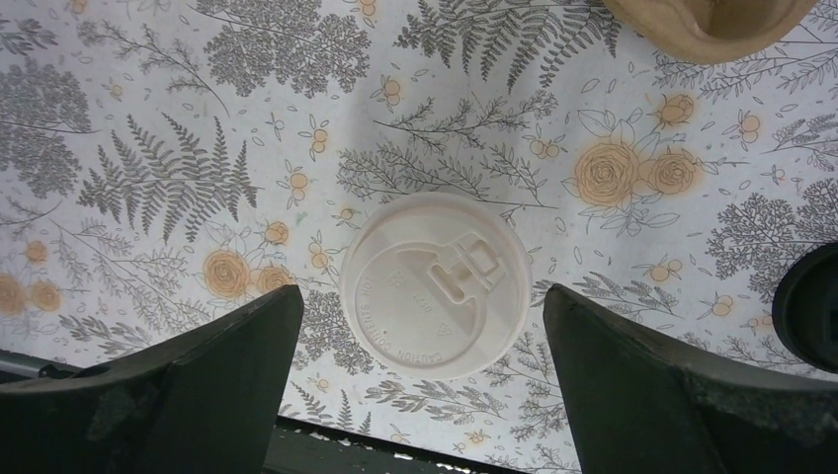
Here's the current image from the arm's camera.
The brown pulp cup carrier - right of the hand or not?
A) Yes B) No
A

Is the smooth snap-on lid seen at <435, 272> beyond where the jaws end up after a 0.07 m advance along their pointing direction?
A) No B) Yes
A

